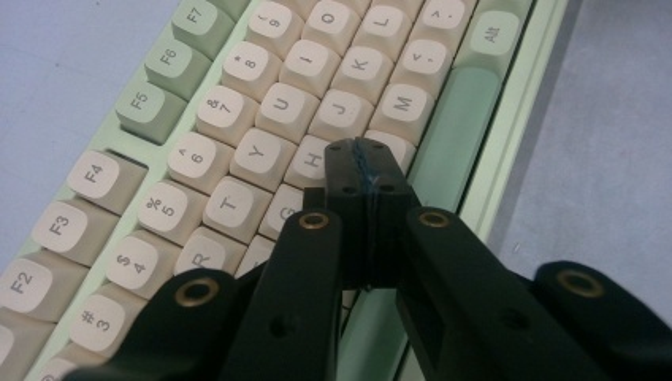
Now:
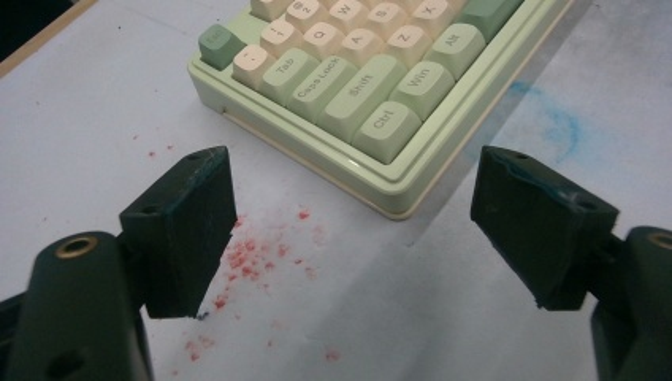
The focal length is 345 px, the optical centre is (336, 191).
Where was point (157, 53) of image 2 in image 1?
out of view
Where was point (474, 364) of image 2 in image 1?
out of view
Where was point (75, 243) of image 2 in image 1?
on the gripper
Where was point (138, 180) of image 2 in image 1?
out of view
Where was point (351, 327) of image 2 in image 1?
out of view
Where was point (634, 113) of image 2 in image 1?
out of view
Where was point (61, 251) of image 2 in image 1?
on the gripper
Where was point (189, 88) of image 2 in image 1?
out of view
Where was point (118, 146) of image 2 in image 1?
out of view
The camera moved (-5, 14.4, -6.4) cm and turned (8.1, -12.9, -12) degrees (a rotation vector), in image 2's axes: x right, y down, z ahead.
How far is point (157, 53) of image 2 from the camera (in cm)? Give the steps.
Match in image 1: out of view, so can't triangulate
Depth by eye ≈ 25.5 cm
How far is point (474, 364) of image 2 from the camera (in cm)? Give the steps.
Match in image 1: out of view, so can't triangulate
Depth by eye ≈ 10.8 cm
